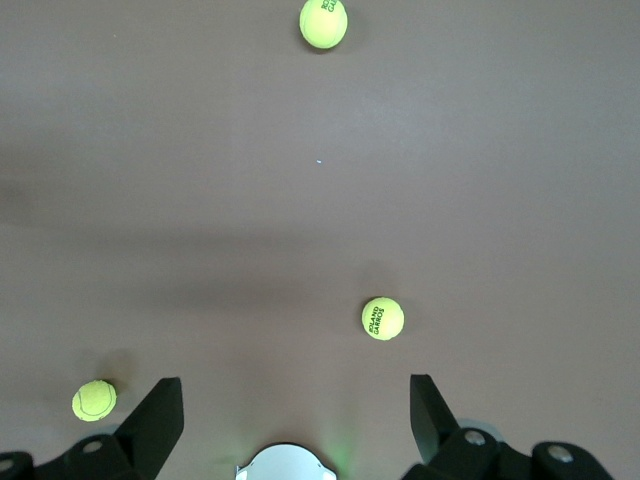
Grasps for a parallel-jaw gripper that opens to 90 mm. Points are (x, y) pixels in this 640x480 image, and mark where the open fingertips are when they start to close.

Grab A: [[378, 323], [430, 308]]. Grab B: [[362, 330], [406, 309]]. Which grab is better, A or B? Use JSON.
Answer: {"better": "B", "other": "finger_hits_object"}

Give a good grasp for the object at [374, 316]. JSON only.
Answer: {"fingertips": [[358, 325], [406, 307]]}

